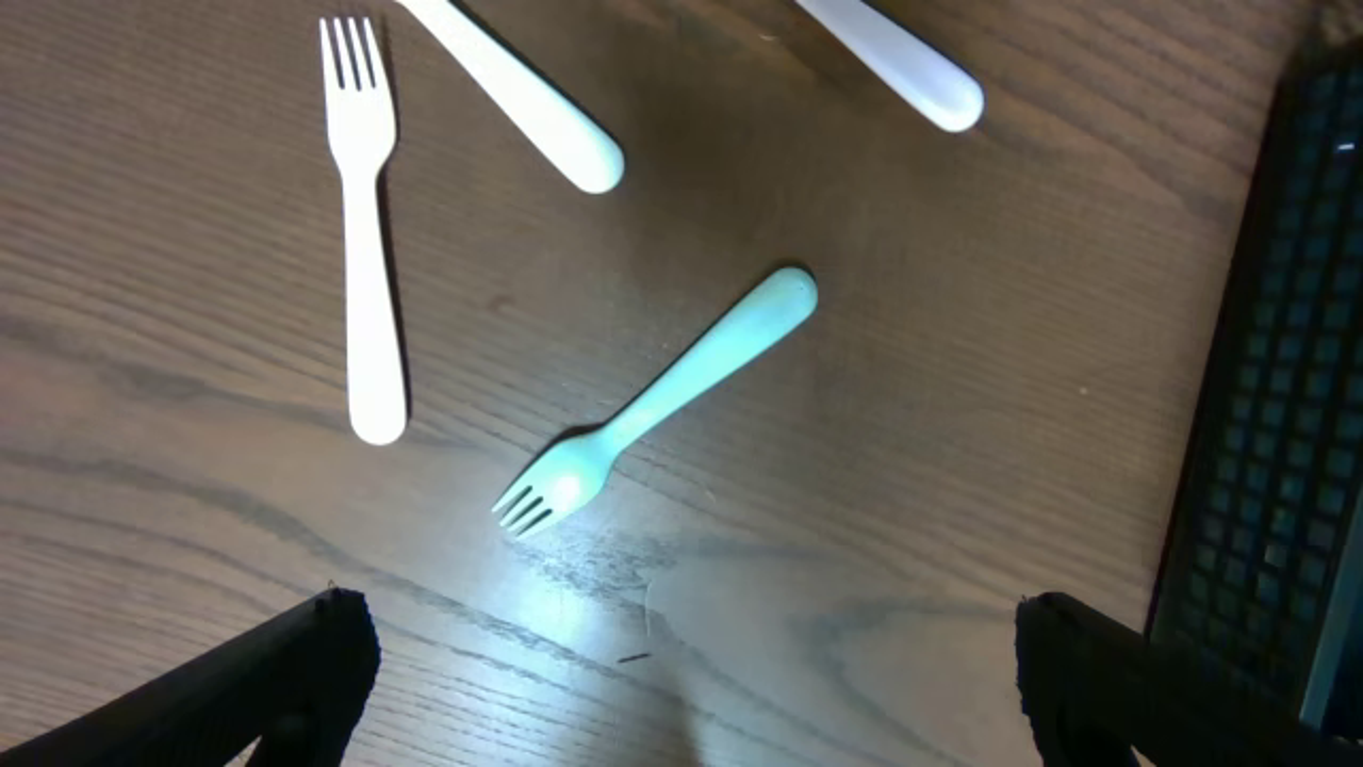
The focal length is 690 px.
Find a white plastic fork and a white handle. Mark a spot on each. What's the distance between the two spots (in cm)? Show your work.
White plastic fork: pixel (561, 482), depth ~ 27.3 cm
White handle: pixel (550, 120), depth ~ 26.9 cm
Gap in the image plane ~ 14.2 cm
Depth gap = 27.3 - 26.9 = 0.4 cm
Total distance = sqrt(gap in the image plane**2 + depth gap**2) = sqrt(14.2**2 + 0.4**2) = 14.2 cm
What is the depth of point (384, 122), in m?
0.27
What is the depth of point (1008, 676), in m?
0.30
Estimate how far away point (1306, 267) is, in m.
0.25
